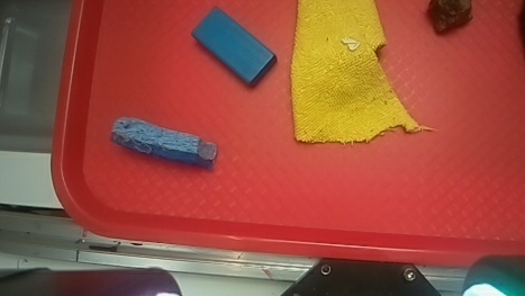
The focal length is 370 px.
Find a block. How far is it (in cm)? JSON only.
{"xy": [234, 45], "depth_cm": 28.2}
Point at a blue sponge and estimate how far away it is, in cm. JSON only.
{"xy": [161, 140], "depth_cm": 27.2}
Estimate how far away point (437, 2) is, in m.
0.274
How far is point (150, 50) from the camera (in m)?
0.294
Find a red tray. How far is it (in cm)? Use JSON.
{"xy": [83, 47], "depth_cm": 28.7}
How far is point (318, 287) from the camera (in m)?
0.246
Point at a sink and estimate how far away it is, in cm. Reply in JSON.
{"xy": [18, 47], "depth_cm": 30.0}
